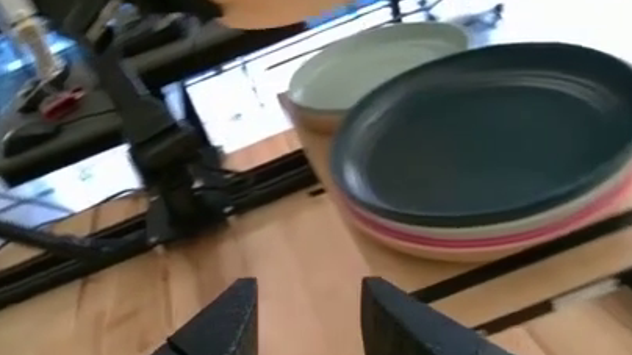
> The plate at 504,125 is to the right of the end effector, true?
yep
> Would moving the gripper 60 cm in its pointing direction leave it still before the plate at 504,125?
nope
